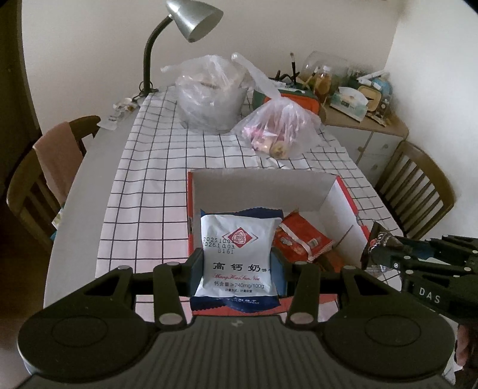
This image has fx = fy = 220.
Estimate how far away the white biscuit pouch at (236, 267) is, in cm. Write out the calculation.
True size ~ 5.5 cm
Edge pixels: (235, 297), (239, 216)
Apparent size = sqrt((239 - 235)**2 + (297 - 216)**2) = 81 px
Depth = focal length * true size / apparent size = 220 * 5.5 / 81 = 14.9 cm
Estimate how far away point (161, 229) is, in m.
0.388
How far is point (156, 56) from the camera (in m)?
0.724
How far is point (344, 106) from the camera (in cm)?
82.8
